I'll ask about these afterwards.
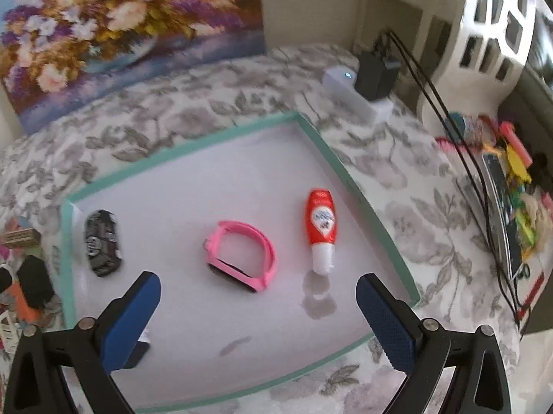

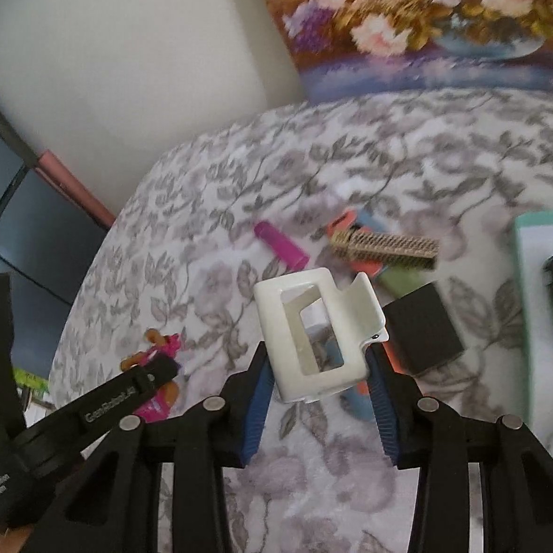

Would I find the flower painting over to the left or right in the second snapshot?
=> right
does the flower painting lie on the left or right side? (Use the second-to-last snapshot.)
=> left
